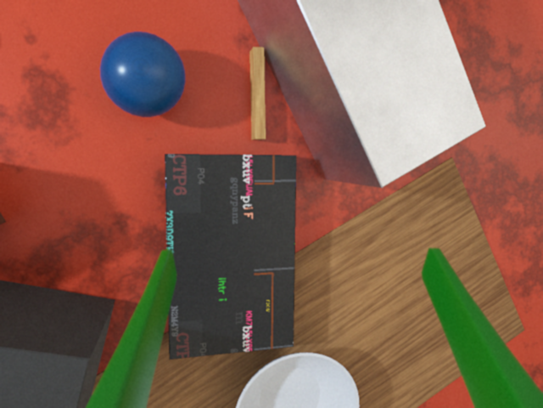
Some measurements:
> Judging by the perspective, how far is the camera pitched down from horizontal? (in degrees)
75
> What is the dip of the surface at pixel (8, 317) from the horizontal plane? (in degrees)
90
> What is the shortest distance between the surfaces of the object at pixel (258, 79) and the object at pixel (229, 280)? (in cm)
1.2
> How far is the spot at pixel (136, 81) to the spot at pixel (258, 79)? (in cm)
9.7
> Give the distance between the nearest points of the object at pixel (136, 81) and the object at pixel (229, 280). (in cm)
2.7
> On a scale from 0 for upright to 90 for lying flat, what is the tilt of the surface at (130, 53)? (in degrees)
68
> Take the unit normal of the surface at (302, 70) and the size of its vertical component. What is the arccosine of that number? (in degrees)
90
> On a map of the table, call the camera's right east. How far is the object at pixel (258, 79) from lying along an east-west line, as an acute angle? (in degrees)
89
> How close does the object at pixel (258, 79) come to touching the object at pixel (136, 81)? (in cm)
5.4
